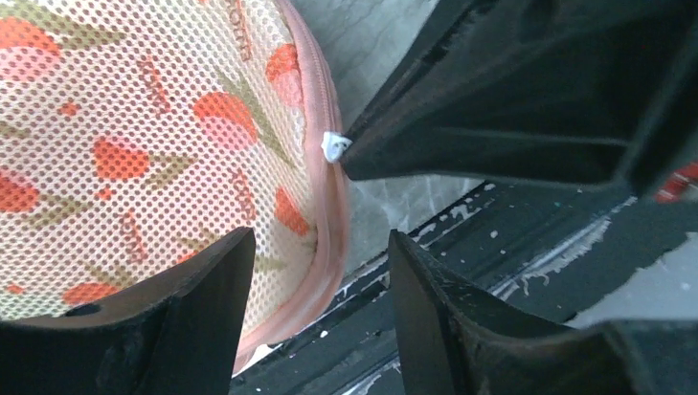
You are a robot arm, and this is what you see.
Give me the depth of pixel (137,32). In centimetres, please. 15.0 cm.
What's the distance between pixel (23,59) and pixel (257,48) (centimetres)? 8.8 cm.
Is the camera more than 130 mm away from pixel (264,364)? Yes.
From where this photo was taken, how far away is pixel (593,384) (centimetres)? 3.7 cm.
